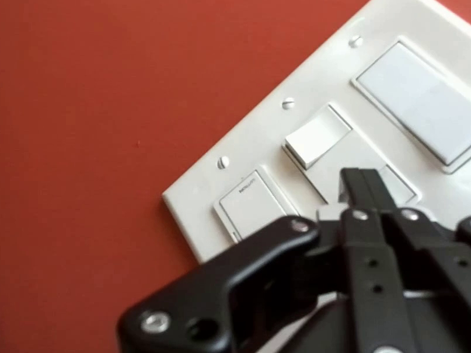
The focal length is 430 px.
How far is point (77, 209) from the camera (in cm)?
25.1
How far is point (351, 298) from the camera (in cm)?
8.5
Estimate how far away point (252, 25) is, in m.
0.246
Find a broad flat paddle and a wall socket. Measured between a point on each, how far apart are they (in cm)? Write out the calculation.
Broad flat paddle: pixel (430, 104), depth ≈ 18.6 cm
Wall socket: pixel (380, 130), depth ≈ 19.1 cm
Gap in the image plane ≈ 2.3 cm
Depth gap = 19.1 − 18.6 = 0.5 cm
Distance = √(gap in the image plane² + depth gap²) = √(2.3² + 0.5²) = 2.4 cm
